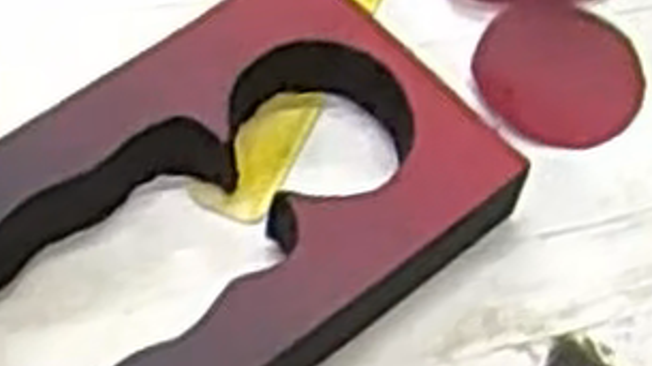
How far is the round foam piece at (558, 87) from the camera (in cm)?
38.9
